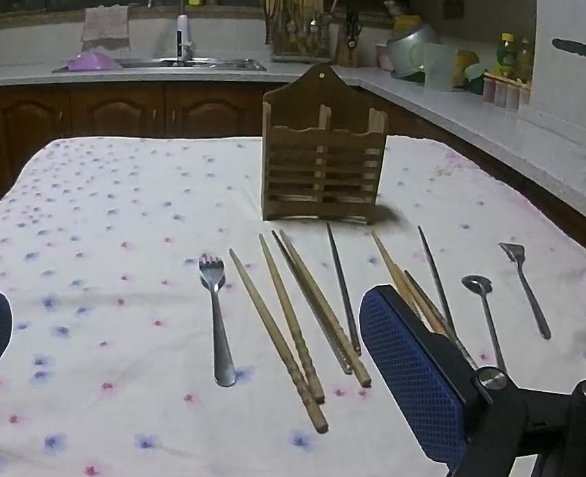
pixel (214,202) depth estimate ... 21.3in
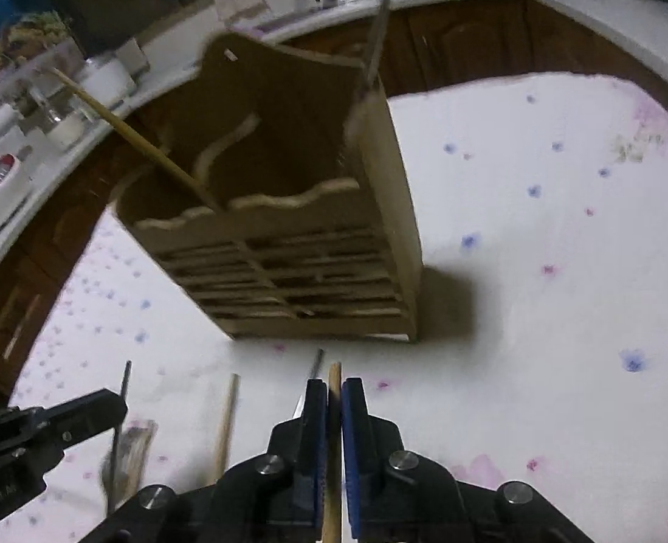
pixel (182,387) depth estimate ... 10.0in
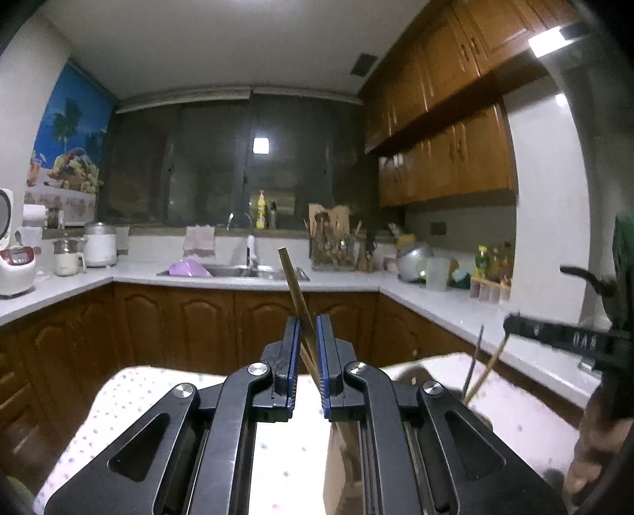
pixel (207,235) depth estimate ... 61.8in
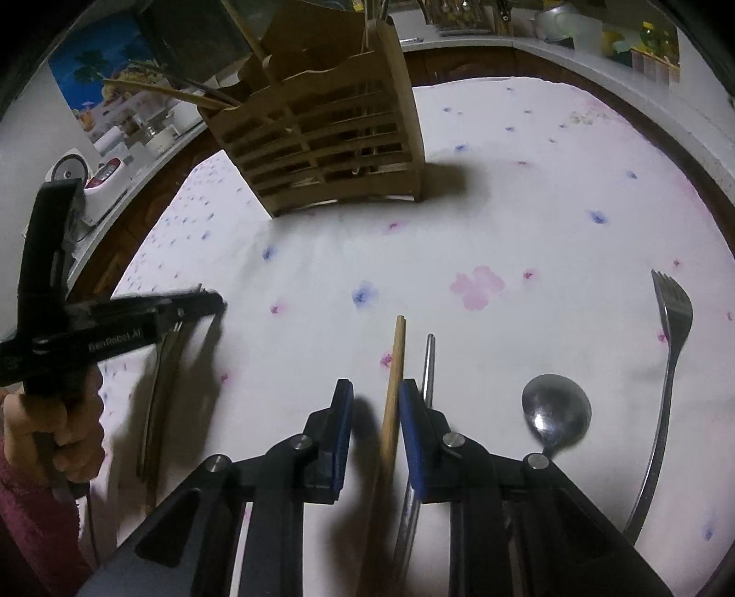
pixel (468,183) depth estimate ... 7.5in
